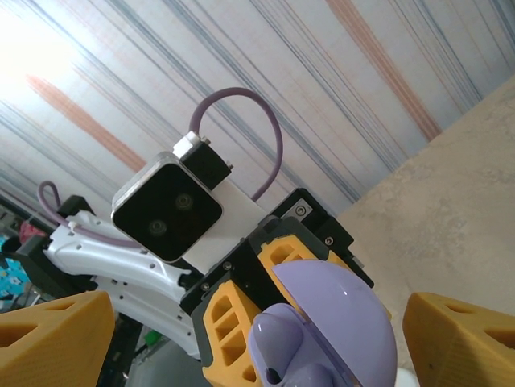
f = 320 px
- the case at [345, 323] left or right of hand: right
